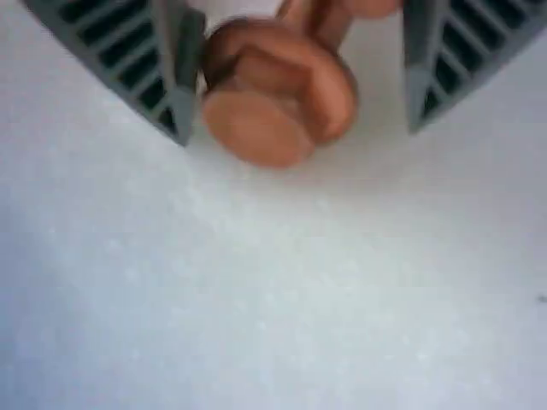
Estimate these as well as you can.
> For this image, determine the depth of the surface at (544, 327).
0.190 metres
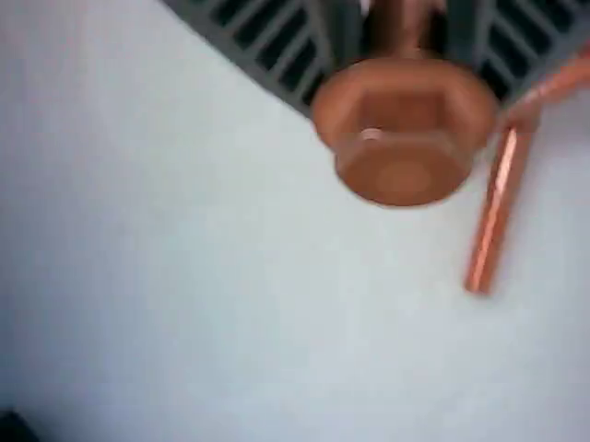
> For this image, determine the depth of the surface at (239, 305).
0.283 metres
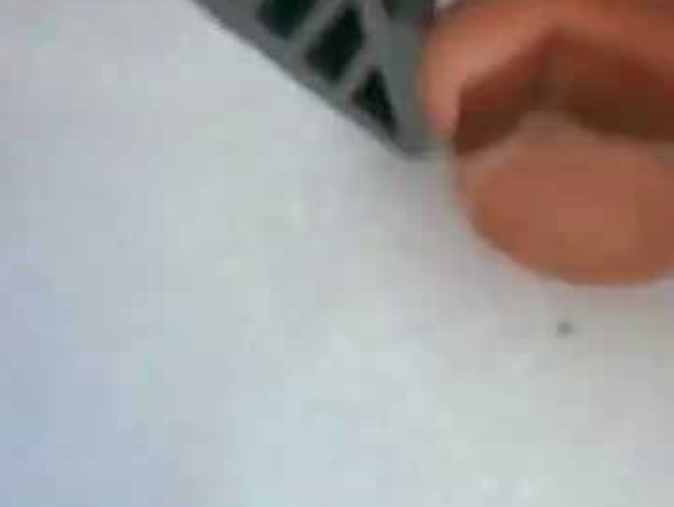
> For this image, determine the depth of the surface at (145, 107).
0.121 metres
